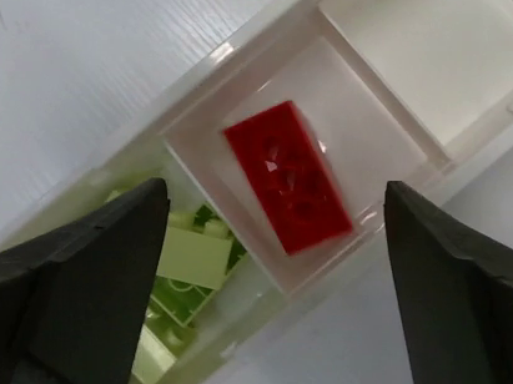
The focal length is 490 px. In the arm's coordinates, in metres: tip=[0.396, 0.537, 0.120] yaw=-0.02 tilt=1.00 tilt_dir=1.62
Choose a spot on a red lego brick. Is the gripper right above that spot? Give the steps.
Red lego brick: at (280, 161)
Where the gripper would land: (292, 190)
Offset right in the picture ≈ -0.005 m
Offset up in the picture ≈ 0.012 m
Picture right, in the arm's axes = (cos(yaw), sin(yaw)) = (cos(-0.02), sin(-0.02)) = (1.000, -0.020)
Picture up, in the arm's axes = (-sin(yaw), cos(yaw)) = (0.020, 1.000)
Move = offset right × picture right + offset up × picture up = -0.005 × (1.000, -0.020) + 0.012 × (0.020, 1.000) = (-0.005, 0.012) m
New position = tip + move = (0.396, 0.537) + (-0.005, 0.012) = (0.391, 0.549) m
Distance to move = √((-0.005)² + 0.012²) = 0.013 m
Lined up (within 0.02 m)? 0.013 < 0.02, so yes
